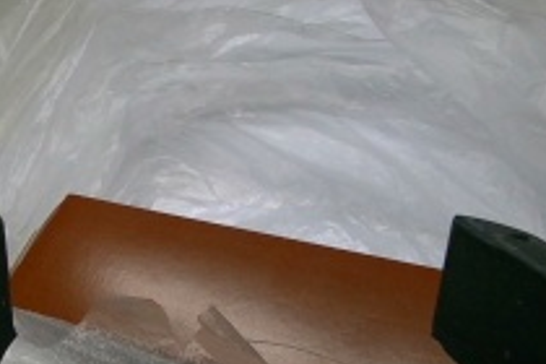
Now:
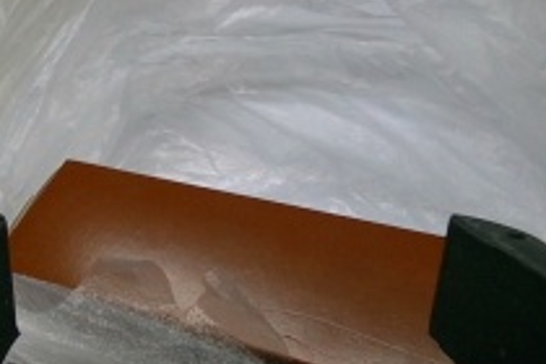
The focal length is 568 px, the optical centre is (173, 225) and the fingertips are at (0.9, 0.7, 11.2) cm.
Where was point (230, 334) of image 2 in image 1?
out of view
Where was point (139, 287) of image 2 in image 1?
[139, 322]
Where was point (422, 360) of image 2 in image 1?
out of view
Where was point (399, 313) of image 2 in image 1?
[389, 344]
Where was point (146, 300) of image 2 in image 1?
[146, 335]
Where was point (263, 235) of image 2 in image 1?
[259, 268]
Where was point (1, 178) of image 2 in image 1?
[5, 212]
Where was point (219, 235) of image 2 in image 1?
[216, 269]
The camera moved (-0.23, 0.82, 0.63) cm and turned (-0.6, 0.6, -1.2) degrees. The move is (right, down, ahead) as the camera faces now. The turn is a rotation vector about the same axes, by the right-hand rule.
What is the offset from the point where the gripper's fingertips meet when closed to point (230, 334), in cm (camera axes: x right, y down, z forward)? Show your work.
Match in image 1: out of view, so can't triangulate
Depth ≈ 13.5 cm
Right of the camera = (x - centre x) · depth / focal length = (230 - 173) · 13.5 / 568 = 1.4 cm
Down from the camera = (y - centre y) · depth / focal length = (334 - 225) · 13.5 / 568 = 2.6 cm
From the fingertips = (right, down, depth) - fingertips = (1.4, 2.6, 13.5) - (0.9, 0.7, 11.2) = (0.5, 1.9, 2.3) cm
Between the fingers? no
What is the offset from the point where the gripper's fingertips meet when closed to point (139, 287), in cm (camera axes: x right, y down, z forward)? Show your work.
Match in image 1: (139, 322)
Lens distortion: small
Without the rotation = (139, 322) rotated by (0.6, -0.6, 1.2) degrees = (131, 315)
Disparity in y = 315 - 287 = 28 px
Pixels from centre = 315 - 225 = 90 px
Depth = (focal length · move down - pixels from centre · move ahead) / disparity = (568 · 0.82 - 90 · 0.63) / 28 = (465.76 - 56.7) / 28 = 409.06 / 28 = 14.6 cm
Right of the camera = (x - centre x) · depth / focal length = (139 - 173) · 14.6 / 568 = -0.9 cm
Down from the camera = (y - centre y) · depth / focal length = (287 - 225) · 14.6 / 568 = 1.6 cm
From the fingertips = (right, down, depth) - fingertips = (-0.9, 1.6, 14.6) - (0.9, 0.7, 11.2) = (-1.8, 0.9, 3.4) cm
Between the fingers? no
